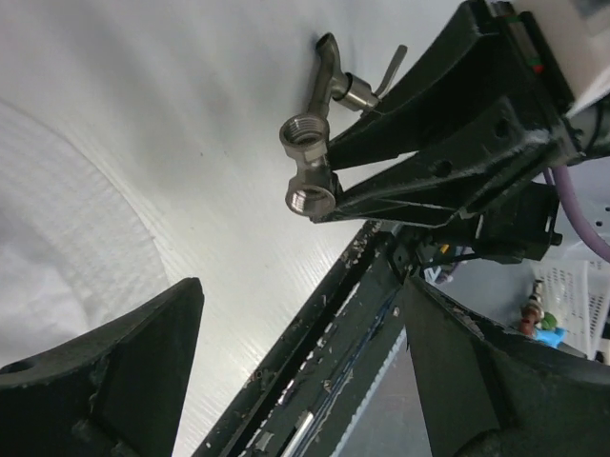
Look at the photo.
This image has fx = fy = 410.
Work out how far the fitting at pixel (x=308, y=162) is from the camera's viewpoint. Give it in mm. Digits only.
205
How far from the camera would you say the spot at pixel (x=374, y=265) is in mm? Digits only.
459
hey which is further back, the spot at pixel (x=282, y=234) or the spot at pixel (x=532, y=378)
spot at pixel (x=282, y=234)
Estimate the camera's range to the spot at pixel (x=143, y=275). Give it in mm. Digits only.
273
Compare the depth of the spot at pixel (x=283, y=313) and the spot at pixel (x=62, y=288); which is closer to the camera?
spot at pixel (x=62, y=288)
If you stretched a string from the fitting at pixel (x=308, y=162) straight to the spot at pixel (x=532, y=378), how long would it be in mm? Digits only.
157
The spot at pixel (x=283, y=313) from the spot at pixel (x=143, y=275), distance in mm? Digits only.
140
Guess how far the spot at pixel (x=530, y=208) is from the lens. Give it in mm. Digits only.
412
